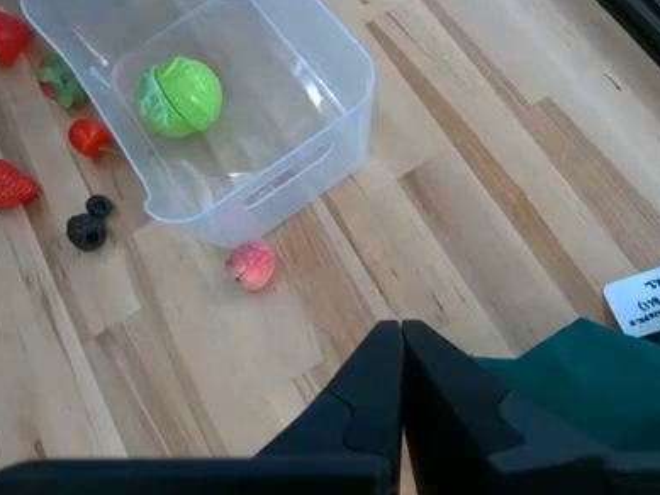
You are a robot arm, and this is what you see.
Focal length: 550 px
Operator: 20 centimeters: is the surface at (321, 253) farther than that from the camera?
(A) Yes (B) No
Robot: A
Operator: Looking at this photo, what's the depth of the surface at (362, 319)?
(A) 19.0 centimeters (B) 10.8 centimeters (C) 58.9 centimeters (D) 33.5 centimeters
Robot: D
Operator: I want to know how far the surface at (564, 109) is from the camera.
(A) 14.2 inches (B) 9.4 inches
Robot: A
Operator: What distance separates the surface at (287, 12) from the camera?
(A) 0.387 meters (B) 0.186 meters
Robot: A
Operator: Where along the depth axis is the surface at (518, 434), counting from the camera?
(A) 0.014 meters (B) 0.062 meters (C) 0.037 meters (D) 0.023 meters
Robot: B
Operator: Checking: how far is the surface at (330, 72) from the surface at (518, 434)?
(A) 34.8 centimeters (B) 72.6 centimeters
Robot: A
